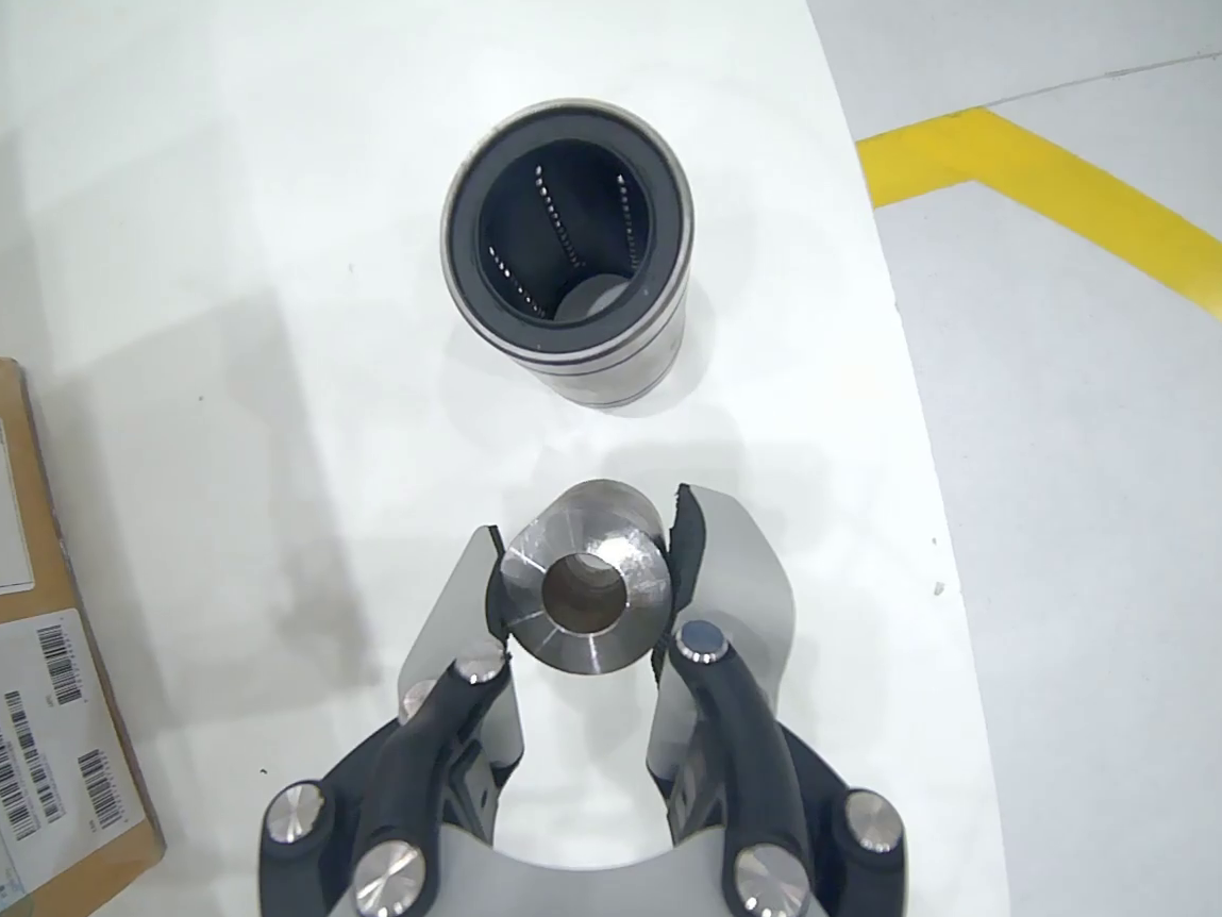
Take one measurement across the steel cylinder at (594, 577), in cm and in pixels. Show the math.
Real size ≈ 3.3 cm
Endpoints: (506, 593), (667, 565)
Size in pixels = √((667 − 506)² + (593 − 565)²) = 163 px
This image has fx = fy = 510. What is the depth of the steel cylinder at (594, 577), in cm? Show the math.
Depth = focal length × real size ÷ size in pixels = 510 × 3.3 ÷ 163 = 10.3 cm
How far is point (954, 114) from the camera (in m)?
0.633
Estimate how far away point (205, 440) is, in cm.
19.1
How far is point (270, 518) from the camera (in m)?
0.191
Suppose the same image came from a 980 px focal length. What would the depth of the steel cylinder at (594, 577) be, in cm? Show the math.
Depth = focal length × real size ÷ size in pixels = 980 × 3.3 ÷ 163 = 19.8 cm
